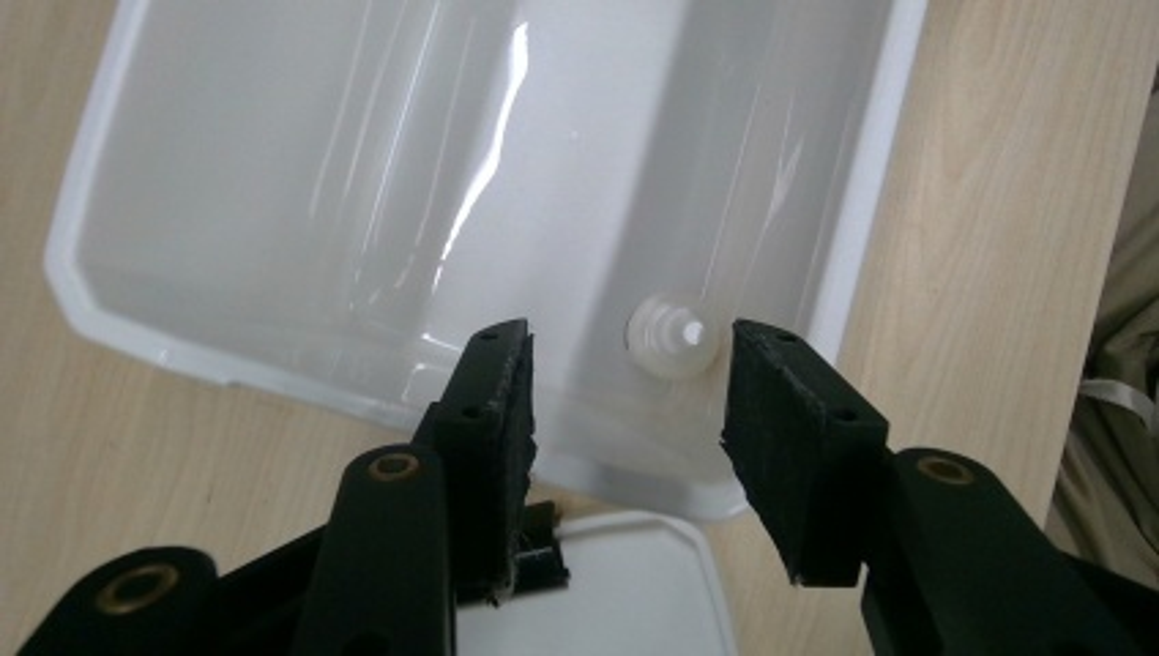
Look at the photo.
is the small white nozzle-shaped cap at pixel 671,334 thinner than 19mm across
no
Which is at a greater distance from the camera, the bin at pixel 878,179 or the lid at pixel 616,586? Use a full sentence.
Of the bin at pixel 878,179 and the lid at pixel 616,586, the camera is farther from the lid.
